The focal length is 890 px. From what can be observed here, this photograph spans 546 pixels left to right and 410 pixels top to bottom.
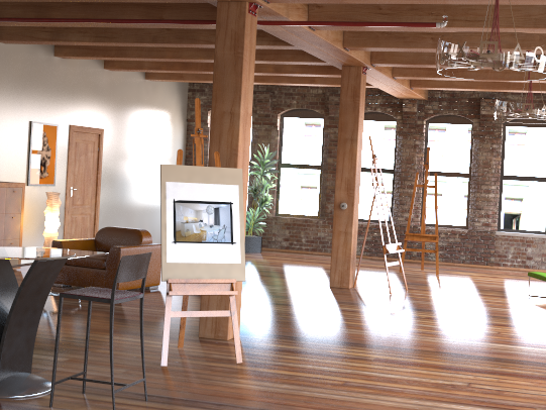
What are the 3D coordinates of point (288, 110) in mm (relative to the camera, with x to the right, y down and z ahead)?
(306, -1879, 17773)

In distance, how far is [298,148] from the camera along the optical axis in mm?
17849

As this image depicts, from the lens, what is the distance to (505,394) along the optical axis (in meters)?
6.56

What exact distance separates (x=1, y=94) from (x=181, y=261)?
6.58 m

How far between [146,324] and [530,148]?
9840 millimetres

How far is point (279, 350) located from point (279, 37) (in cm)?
392

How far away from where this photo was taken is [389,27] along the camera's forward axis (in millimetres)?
9208

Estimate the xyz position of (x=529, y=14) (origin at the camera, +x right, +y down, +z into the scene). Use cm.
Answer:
(255, -189, 867)

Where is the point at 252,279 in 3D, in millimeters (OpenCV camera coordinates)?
(-282, 1064, 12969)

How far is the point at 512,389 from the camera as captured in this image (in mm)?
6731

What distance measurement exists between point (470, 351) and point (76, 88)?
28.4ft

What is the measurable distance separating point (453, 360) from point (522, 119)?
3.96 m

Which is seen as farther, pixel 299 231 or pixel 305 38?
pixel 299 231

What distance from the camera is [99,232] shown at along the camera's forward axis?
11.7 metres

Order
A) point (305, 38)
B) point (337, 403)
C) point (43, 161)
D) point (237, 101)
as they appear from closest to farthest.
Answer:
1. point (337, 403)
2. point (237, 101)
3. point (305, 38)
4. point (43, 161)

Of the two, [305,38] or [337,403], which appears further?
[305,38]

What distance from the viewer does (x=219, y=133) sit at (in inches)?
323

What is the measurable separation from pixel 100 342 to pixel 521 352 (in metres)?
3.81

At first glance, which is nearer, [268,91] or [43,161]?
[43,161]

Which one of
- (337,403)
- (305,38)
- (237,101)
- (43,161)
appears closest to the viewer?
(337,403)

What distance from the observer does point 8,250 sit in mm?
6217

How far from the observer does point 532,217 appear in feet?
53.5

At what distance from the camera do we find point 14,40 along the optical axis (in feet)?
40.5
